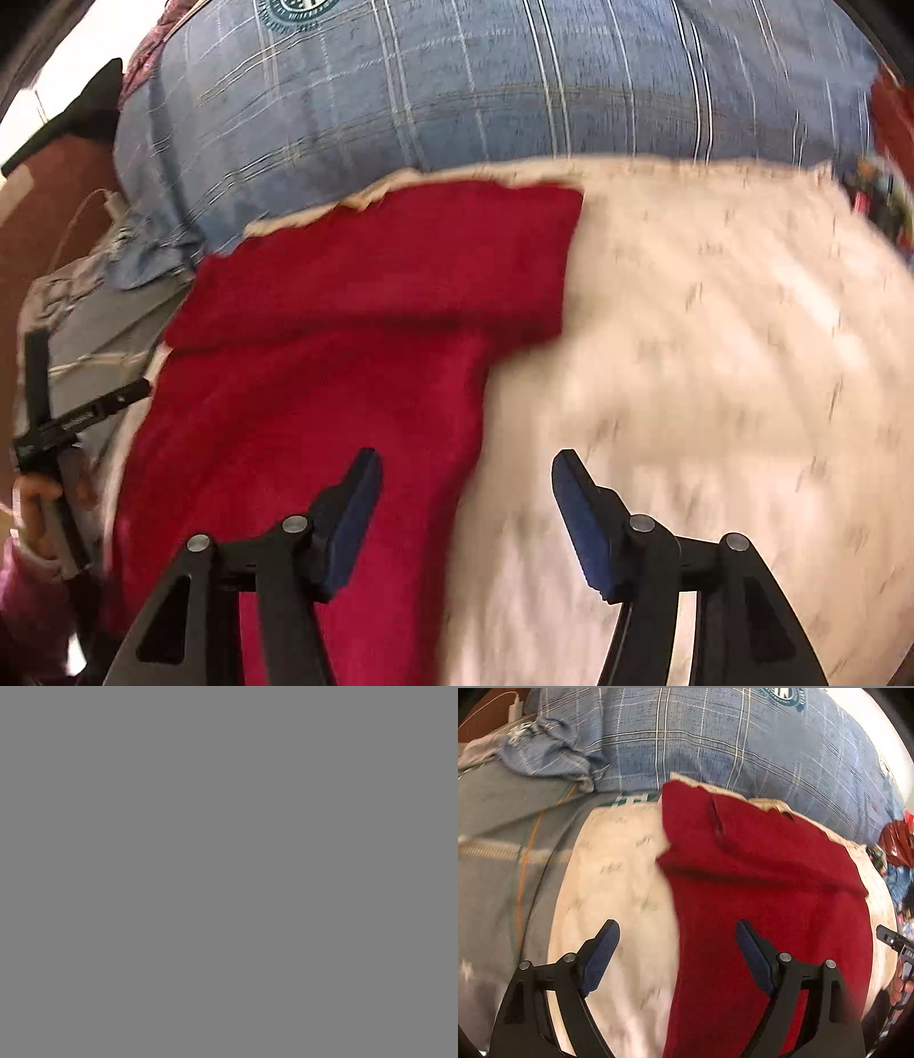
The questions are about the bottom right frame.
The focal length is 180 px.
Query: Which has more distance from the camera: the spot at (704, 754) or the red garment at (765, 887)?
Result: spot at (704, 754)
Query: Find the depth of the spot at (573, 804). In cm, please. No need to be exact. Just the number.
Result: 22
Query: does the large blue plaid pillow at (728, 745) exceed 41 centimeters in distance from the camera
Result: Nope
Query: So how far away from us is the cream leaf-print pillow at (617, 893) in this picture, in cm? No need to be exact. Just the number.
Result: 15
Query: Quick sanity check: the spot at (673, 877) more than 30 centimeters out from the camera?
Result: Nope
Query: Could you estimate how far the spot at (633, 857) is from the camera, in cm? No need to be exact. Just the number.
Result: 18
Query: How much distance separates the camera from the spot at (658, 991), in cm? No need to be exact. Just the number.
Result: 11
